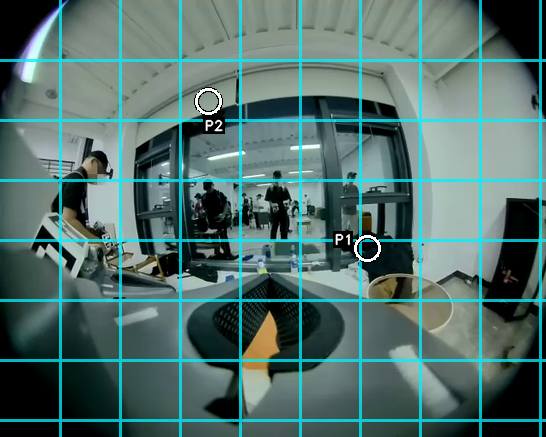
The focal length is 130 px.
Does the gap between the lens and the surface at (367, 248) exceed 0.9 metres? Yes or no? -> yes
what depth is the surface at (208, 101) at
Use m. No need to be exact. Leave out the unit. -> 1.0
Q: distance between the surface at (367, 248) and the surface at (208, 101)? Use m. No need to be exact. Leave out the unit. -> 2.4
